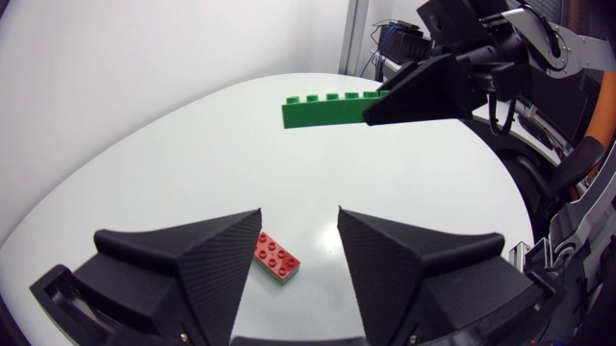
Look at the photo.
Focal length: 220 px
- What's the camera depth reading for the desk @ (x=192, y=164)?
A) 38.3 centimetres
B) 22.5 centimetres
- A
- What's the camera depth reading for the red brick @ (x=276, y=259)?
A) 104.7 centimetres
B) 24.1 centimetres
C) 50.2 centimetres
D) 11.6 centimetres
- B
- What's the camera depth reading for point (x=267, y=301)?
A) 10.6 centimetres
B) 21.9 centimetres
- B
